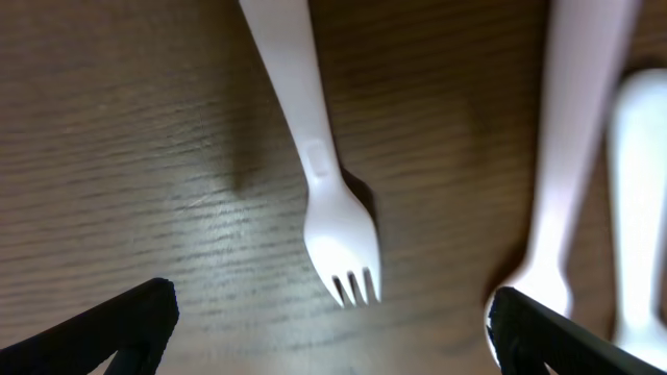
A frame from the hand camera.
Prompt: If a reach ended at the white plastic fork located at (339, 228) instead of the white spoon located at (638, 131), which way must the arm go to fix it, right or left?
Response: right

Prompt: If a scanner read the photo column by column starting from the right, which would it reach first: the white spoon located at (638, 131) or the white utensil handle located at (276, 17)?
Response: the white spoon

